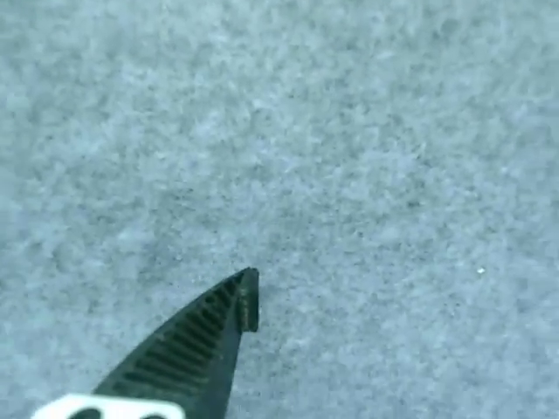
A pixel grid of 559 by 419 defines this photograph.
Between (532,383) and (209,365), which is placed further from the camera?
(532,383)

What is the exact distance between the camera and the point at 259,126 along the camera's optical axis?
4.91 inches

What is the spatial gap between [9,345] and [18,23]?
103 mm

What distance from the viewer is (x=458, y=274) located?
0.440 feet

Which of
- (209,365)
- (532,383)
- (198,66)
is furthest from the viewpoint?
(532,383)

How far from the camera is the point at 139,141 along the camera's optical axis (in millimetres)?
124

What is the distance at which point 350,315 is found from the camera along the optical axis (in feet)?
0.445

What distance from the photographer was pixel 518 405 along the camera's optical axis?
0.469 feet

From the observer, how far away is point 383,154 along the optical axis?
128mm

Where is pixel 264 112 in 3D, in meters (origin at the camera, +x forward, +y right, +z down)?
(0.124, -0.008, -0.031)

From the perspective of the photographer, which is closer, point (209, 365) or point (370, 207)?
point (209, 365)

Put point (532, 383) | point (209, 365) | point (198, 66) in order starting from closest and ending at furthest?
point (209, 365) → point (198, 66) → point (532, 383)

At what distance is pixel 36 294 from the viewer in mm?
129

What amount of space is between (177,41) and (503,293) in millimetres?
135

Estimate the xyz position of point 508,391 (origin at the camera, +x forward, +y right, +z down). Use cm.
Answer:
(14.2, 7.9, 6.5)

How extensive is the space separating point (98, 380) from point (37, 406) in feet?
0.078

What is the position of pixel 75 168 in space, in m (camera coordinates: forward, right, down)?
(0.124, -0.067, -0.013)

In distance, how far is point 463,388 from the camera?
141 millimetres

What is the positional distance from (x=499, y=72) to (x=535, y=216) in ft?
0.162

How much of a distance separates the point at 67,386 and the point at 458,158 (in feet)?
0.497

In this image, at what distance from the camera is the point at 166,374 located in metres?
0.084
